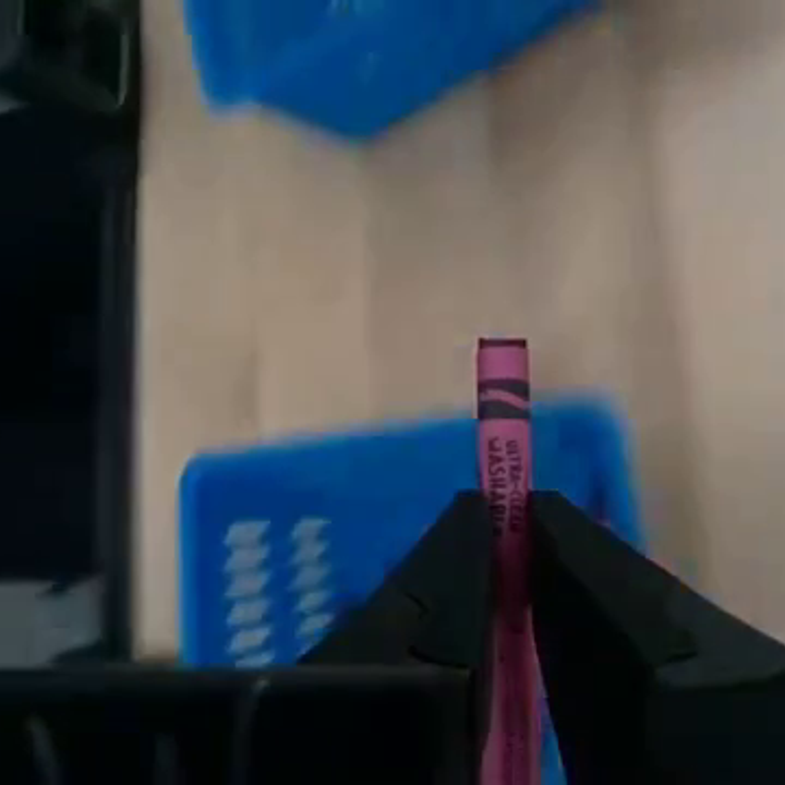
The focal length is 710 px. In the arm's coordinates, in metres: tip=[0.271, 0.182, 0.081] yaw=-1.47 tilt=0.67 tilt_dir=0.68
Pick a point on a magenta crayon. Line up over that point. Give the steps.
Magenta crayon: pixel (500, 426)
Going straight down, the gripper lands at: (621, 523)
Offset right in the image ≈ 0.001 m
Offset up in the image ≈ 0.012 m
Image right, in the arm's axes = (cos(yaw), sin(yaw)) = (cos(-1.47), sin(-1.47)) = (0.101, -0.995)
Image up, in the arm's axes = (-sin(yaw), cos(yaw)) = (0.995, 0.101)
Move = offset right × image right + offset up × image up = 0.001 × (0.101, -0.995) + 0.012 × (0.995, 0.101) = (0.012, 0.000) m
New position = tip + move = (0.271, 0.182) + (0.012, 0.000) = (0.283, 0.182) m
Distance to move = √(0.012² + 0.000²) = 0.012 m
Lined up before moving (within 0.02 m)? 0.012 < 0.02, so yes
